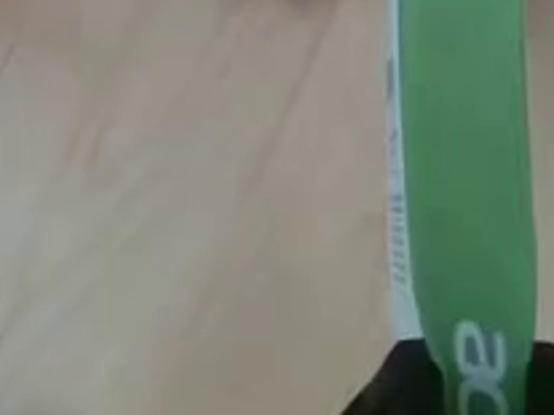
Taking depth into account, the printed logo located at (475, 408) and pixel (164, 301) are 5.0 inches apart.
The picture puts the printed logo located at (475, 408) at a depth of 3.7 inches.
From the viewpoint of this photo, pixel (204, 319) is 8.3 inches away.
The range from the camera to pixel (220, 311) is 8.3 inches.
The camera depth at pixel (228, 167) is 8.4 inches.
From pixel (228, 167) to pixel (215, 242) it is 0.7 inches.
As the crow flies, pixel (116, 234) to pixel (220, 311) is 1.2 inches.
